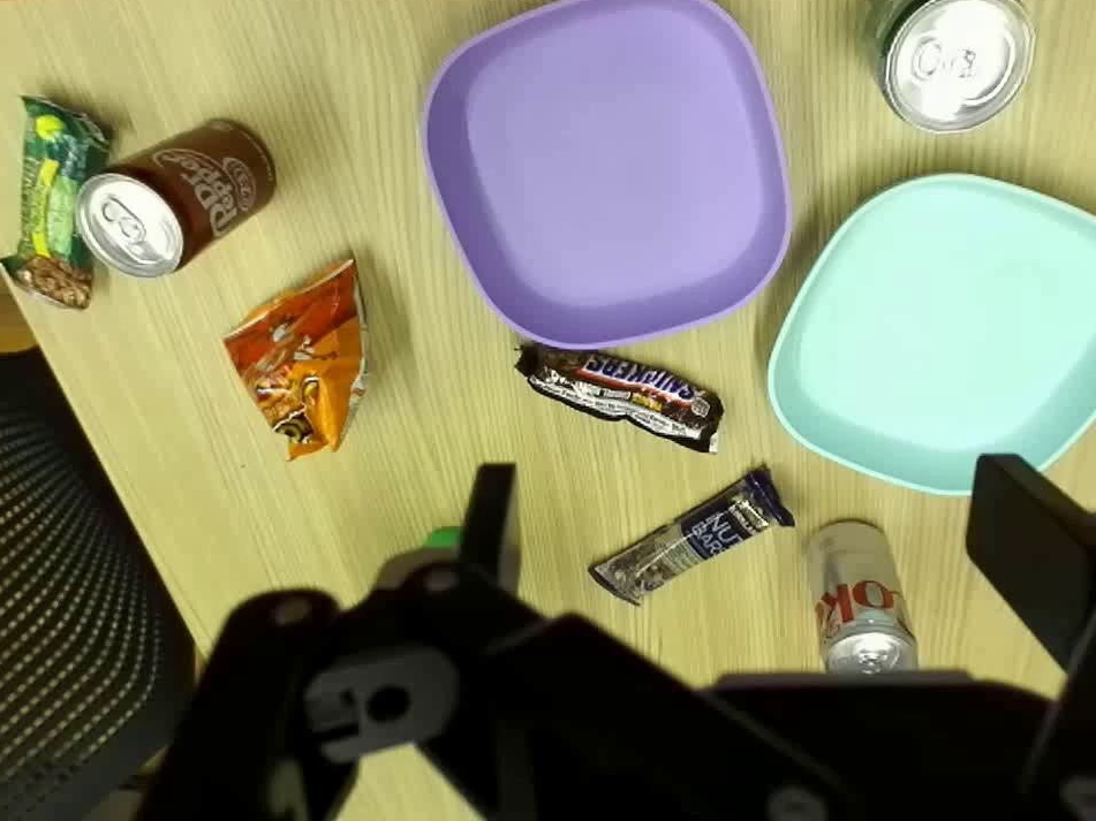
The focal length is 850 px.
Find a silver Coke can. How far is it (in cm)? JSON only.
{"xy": [859, 585], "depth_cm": 51.5}
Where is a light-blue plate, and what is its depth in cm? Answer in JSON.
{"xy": [966, 336], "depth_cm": 48.7}
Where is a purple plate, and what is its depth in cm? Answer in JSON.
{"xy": [597, 320], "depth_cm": 51.2}
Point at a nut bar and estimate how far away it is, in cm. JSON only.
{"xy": [693, 538], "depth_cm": 57.7}
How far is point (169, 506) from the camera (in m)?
0.66
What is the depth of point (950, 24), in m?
0.32
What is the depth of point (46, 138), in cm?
47.0
